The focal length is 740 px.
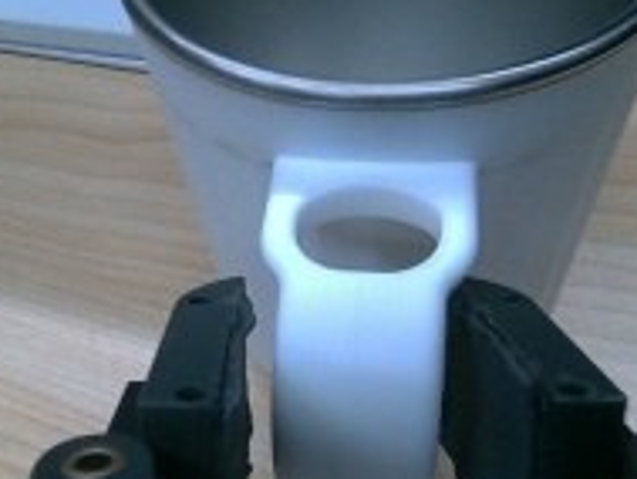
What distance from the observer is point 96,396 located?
0.181 metres

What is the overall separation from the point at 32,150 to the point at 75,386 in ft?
0.303

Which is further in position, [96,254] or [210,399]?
[96,254]

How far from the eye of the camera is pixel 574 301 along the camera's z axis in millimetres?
190

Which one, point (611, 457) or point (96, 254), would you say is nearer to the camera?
point (611, 457)

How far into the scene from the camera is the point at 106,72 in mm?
260

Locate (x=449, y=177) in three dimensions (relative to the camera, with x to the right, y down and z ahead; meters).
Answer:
(0.015, -0.007, 0.085)

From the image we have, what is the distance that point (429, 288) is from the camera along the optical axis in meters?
0.076

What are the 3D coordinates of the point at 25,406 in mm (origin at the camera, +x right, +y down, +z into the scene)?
(-75, 42, 180)

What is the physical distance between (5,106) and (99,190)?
2.32 inches

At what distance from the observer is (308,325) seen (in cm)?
7.4

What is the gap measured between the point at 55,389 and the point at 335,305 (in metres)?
0.132

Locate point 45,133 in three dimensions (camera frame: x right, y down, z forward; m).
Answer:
(-0.092, -0.035, 0.243)

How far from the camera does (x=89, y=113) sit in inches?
9.77

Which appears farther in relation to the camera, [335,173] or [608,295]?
[608,295]

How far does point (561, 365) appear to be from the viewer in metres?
0.075

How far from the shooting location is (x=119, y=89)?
0.835ft

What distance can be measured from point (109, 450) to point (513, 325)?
4.6 centimetres

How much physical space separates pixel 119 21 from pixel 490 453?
21.7 cm

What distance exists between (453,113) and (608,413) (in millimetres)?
34

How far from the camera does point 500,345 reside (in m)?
0.080
